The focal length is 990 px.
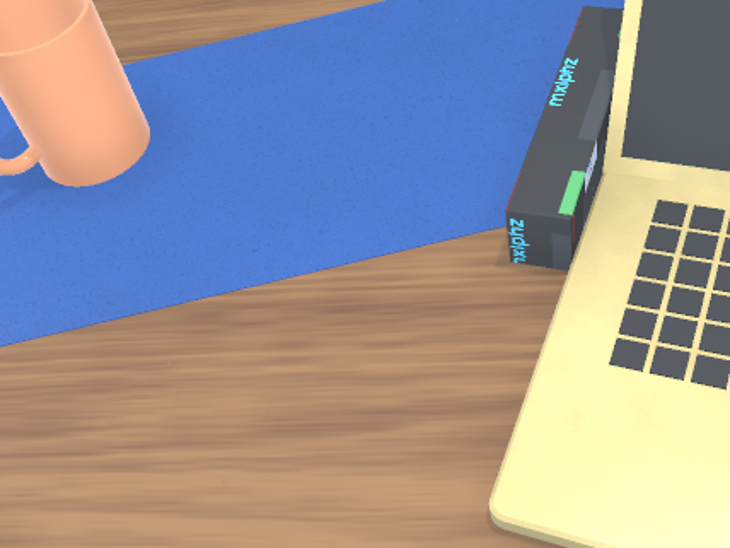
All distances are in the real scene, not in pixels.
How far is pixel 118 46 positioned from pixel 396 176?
0.27 metres

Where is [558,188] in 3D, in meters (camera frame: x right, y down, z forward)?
(0.100, -0.044, 0.515)

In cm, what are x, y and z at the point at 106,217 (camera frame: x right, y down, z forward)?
(-16.2, -3.5, 62.5)

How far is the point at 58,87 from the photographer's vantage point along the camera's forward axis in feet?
1.94

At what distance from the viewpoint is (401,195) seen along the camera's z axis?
592 millimetres

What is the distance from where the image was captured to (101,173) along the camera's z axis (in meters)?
0.64

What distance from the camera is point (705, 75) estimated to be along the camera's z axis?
52.0cm

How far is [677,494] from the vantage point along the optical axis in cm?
42.9

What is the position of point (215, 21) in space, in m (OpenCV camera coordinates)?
(-0.111, -0.188, 0.744)

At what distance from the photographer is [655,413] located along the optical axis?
456 millimetres

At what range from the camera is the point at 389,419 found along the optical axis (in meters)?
0.49

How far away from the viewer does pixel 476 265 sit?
54.8 centimetres

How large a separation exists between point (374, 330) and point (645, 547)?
0.18 meters

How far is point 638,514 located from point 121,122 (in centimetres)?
39.6

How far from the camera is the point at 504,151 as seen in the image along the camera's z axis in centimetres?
60.1
